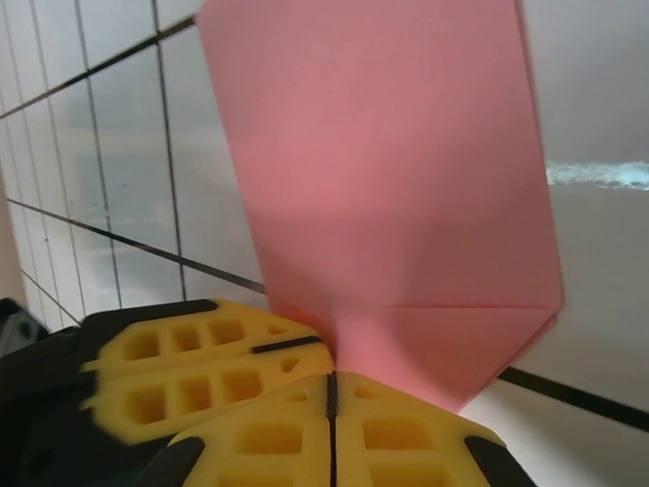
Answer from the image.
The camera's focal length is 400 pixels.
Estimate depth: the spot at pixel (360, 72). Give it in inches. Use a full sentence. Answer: The depth of the spot at pixel (360, 72) is 4 in.
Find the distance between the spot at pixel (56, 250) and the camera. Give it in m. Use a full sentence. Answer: The spot at pixel (56, 250) lies at roughly 0.38 m from the camera.
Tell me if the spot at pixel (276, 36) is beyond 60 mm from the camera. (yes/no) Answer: Yes
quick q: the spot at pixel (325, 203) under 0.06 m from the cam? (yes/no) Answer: No
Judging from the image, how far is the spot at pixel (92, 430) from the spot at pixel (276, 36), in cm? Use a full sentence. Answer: The vector from the spot at pixel (92, 430) to the spot at pixel (276, 36) has a length of 12 cm.
